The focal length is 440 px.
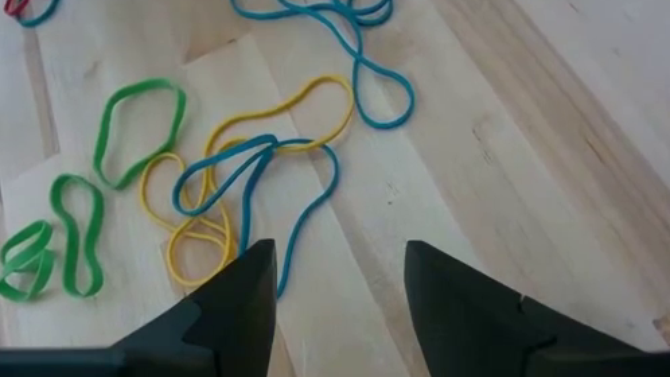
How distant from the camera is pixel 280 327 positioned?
7.53 inches

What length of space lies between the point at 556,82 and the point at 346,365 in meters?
0.154

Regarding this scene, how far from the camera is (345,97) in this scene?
0.218m

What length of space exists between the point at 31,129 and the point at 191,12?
0.397ft

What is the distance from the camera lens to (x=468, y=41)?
0.215 m

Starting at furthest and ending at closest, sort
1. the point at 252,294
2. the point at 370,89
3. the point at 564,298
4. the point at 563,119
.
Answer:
the point at 370,89 > the point at 563,119 > the point at 564,298 > the point at 252,294

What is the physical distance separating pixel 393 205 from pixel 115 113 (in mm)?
167

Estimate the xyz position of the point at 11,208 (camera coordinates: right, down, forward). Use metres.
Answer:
(-0.187, 0.011, 0.236)

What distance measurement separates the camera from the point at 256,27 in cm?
24.0

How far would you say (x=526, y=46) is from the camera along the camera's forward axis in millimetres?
209

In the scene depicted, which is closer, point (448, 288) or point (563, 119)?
point (448, 288)

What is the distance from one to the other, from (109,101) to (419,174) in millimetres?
178

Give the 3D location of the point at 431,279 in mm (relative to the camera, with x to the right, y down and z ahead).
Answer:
(19, 18, 89)

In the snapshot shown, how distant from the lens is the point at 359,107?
0.215 m

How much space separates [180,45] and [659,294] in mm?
256

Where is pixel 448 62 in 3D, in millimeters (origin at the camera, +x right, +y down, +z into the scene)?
(54, -61, 213)

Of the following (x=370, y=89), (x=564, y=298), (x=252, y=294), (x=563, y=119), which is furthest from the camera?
(x=370, y=89)

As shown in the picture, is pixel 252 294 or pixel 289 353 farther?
pixel 289 353

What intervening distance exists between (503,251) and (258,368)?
0.132 metres

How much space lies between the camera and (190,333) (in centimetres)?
6.1

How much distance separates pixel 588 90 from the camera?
19.8 cm

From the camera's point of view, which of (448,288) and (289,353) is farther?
(289,353)

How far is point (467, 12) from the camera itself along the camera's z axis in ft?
0.719
